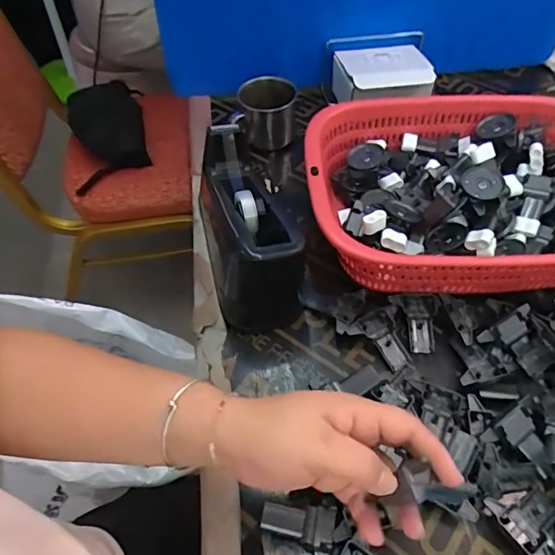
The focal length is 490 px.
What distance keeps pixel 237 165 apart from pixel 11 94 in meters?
0.736

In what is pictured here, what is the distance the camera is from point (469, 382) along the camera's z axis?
0.436 metres

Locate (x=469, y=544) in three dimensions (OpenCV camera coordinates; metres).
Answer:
(0.147, 0.204, 0.374)

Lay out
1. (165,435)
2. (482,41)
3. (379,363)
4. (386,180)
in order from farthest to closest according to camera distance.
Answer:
(482,41) > (386,180) > (379,363) > (165,435)

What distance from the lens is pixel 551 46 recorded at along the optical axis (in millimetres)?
778

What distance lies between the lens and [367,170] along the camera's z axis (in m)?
0.558

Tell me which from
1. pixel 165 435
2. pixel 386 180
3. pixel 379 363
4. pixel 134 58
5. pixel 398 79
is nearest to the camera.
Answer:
pixel 165 435

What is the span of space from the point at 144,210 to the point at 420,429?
86.9 cm

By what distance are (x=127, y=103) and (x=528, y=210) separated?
39.82 inches

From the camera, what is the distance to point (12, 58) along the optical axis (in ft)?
3.502

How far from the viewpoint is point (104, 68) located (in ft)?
4.605

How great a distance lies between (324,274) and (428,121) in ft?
0.756

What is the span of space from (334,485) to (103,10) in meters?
1.281

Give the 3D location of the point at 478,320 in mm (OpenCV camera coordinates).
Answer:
(199, 43, 487)

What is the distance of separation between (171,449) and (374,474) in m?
0.126

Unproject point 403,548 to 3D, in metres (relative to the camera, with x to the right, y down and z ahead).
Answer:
(0.096, 0.207, 0.373)

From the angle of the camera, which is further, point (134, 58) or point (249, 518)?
point (134, 58)

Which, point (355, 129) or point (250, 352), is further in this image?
point (355, 129)

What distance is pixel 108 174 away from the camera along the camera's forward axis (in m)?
1.101

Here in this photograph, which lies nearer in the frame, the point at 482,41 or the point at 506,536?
the point at 506,536

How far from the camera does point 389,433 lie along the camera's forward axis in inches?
11.46

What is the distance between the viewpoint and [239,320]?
49.7 cm

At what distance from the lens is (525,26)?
74.7 cm
